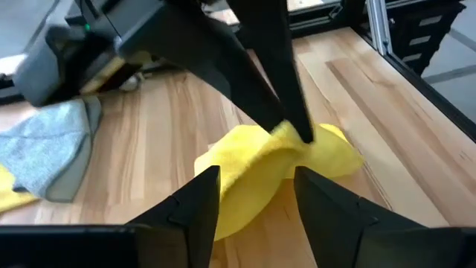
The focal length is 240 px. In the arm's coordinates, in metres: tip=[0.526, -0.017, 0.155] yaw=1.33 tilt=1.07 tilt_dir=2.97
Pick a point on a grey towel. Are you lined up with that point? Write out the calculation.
Grey towel: pixel (45, 145)
Going straight down, the gripper lands at: (274, 265)
Gap right in the image ~ -0.303 m
Gap up in the image ~ 0.154 m
Image right, in the arm's axes = (cos(yaw), sin(yaw)) = (cos(1.33), sin(1.33)) = (0.238, 0.971)
Image up, in the arm's axes = (-sin(yaw), cos(yaw)) = (-0.971, 0.238)
Move = gap right * image right + gap up * image up = -0.303 * (0.238, 0.971) + 0.154 * (-0.971, 0.238) = (-0.222, -0.258) m
New position = tip + move = (0.526, -0.017) + (-0.222, -0.258) = (0.304, -0.275) m
Length of the move = sqrt((-0.222)**2 + (-0.258)**2) = 0.340 m
Lined up (within 0.02 m)? 0.340 >= 0.02, so no
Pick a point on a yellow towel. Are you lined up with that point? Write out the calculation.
Yellow towel: pixel (13, 199)
Going straight down, the gripper lands at: (274, 265)
Gap right in the image ~ -0.318 m
Gap up in the image ~ 0.082 m
Image right, in the arm's axes = (cos(yaw), sin(yaw)) = (cos(1.33), sin(1.33)) = (0.238, 0.971)
Image up, in the arm's axes = (-sin(yaw), cos(yaw)) = (-0.971, 0.238)
Move = gap right * image right + gap up * image up = -0.318 * (0.238, 0.971) + 0.082 * (-0.971, 0.238) = (-0.155, -0.289) m
New position = tip + move = (0.526, -0.017) + (-0.155, -0.289) = (0.371, -0.306) m
Length of the move = sqrt((-0.155)**2 + (-0.289)**2) = 0.328 m
Lined up (within 0.02 m)? 0.328 >= 0.02, so no
